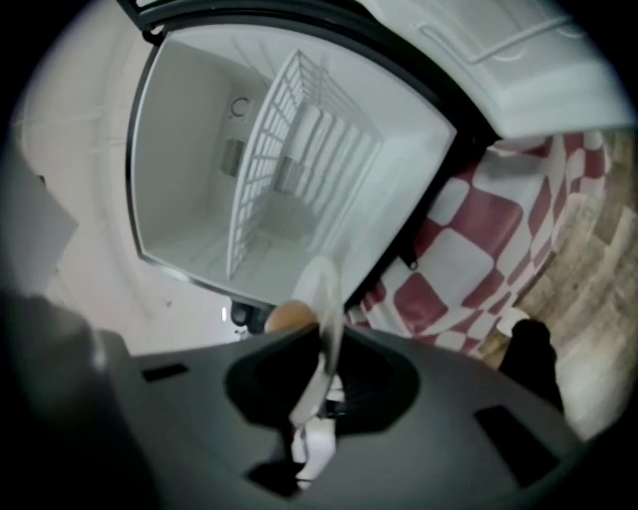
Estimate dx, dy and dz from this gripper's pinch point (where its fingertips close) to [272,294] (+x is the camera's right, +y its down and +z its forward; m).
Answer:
(-0.086, 0.026, 0.157)

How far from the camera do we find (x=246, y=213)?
0.762 ft

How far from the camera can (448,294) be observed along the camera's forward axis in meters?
0.14

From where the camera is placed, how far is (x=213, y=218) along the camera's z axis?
346mm

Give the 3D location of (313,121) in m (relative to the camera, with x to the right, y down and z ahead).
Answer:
(-0.020, -0.280, 0.262)

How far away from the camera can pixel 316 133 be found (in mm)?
278

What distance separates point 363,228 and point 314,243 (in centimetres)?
17.5

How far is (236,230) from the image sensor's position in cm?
20.8

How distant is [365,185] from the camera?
0.32m

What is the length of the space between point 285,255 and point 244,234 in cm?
12.3

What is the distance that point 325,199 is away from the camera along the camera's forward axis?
1.175 ft

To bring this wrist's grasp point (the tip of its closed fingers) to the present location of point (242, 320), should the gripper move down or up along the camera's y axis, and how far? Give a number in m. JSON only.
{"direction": "down", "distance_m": 0.391}

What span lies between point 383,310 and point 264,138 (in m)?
0.31

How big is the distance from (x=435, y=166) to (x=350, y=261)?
0.680 feet

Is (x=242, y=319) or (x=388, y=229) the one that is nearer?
(x=388, y=229)

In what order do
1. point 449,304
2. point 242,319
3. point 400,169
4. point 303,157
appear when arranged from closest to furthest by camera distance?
point 449,304 → point 400,169 → point 303,157 → point 242,319

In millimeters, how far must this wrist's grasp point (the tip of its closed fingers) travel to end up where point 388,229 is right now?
167

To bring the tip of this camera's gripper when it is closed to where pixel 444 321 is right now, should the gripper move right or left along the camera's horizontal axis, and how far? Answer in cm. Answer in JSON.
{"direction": "right", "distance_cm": 15.4}

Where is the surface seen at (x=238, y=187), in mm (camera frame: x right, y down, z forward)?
(-105, -79, 164)

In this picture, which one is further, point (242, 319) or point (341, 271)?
point (242, 319)

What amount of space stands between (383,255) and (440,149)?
165 millimetres

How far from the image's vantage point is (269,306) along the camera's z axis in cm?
25.6

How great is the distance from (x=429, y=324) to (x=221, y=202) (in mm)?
492

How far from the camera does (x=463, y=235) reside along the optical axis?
136 millimetres

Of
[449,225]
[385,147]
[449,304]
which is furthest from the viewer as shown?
[385,147]

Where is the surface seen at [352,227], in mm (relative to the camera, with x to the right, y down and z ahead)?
(64, -52, 322)
